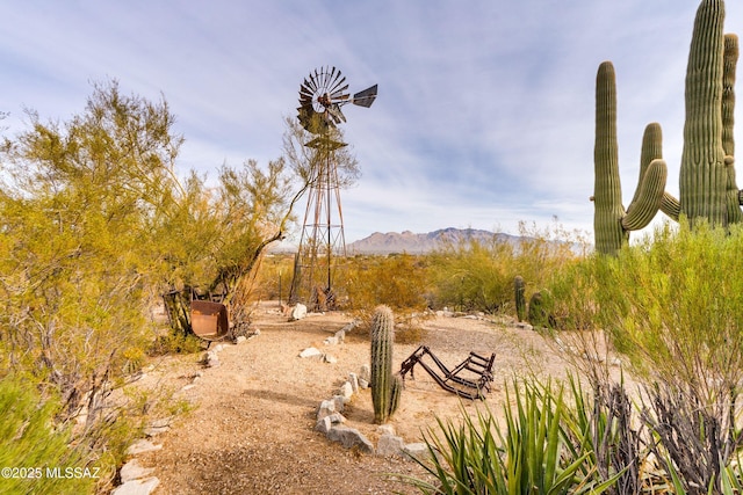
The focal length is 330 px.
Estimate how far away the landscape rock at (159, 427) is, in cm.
348.2
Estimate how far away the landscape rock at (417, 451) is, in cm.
319.5
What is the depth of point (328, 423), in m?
3.646
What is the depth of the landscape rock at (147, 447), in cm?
317.2
